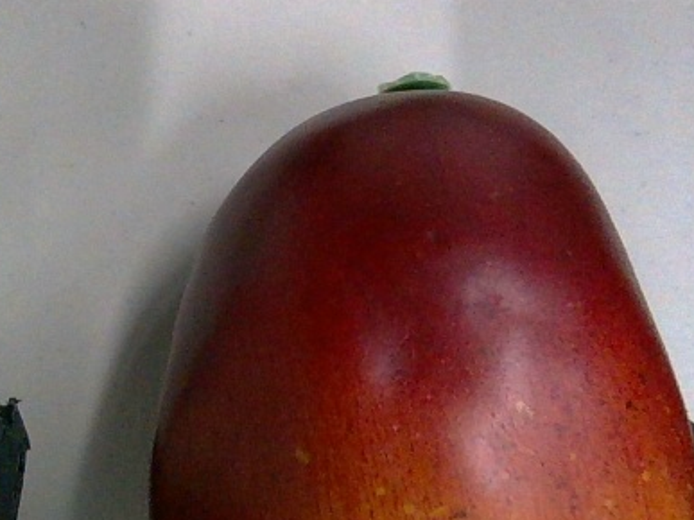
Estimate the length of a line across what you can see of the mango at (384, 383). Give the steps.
Real size ≈ 5.3 cm
Opposite edges: (165, 383), (675, 383)
Size in the image = 675 - 165 = 510 px
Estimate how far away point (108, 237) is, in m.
0.12
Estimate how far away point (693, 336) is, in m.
0.11
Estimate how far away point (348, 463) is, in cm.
6.6
